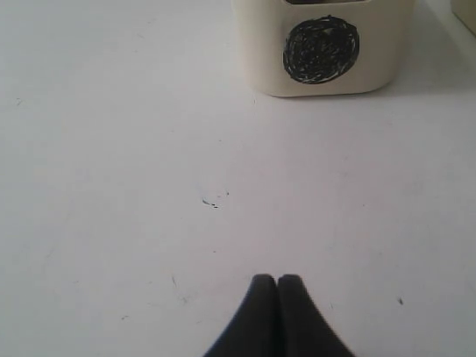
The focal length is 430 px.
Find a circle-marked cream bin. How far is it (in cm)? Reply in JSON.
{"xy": [329, 47], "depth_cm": 38.2}
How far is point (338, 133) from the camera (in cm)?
38.4
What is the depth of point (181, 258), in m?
0.29
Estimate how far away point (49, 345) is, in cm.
24.4
